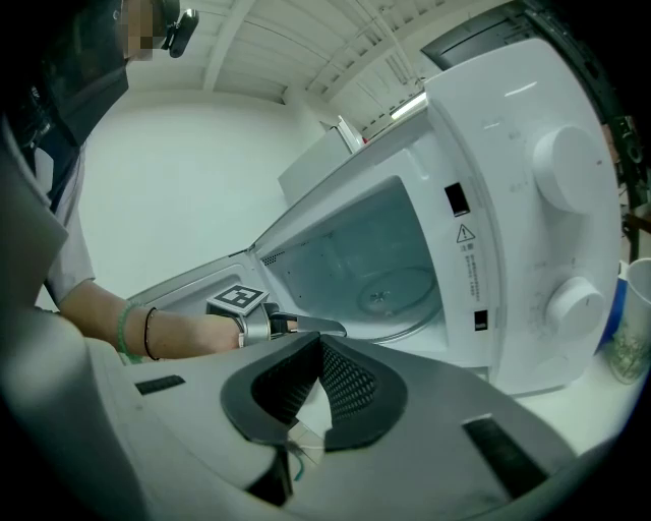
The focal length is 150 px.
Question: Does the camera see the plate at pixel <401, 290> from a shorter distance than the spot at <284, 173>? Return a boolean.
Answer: True

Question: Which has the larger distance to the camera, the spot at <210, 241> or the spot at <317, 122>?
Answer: spot at <317, 122>

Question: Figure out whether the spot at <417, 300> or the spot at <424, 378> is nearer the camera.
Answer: spot at <424, 378>

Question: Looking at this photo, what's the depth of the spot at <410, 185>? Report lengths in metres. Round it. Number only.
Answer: 0.11

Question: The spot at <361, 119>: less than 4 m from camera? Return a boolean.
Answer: True

